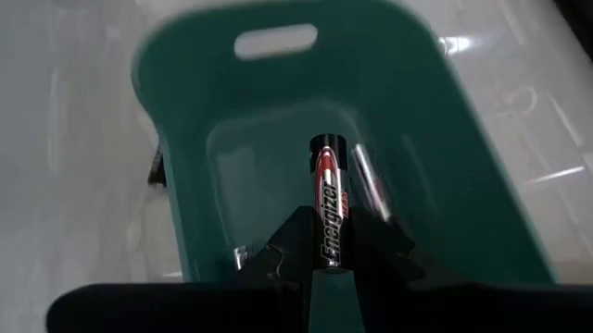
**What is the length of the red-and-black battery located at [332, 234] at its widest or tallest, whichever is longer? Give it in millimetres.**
47 mm

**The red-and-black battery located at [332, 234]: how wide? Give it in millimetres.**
11 mm

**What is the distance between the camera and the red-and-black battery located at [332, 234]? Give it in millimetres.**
97 mm

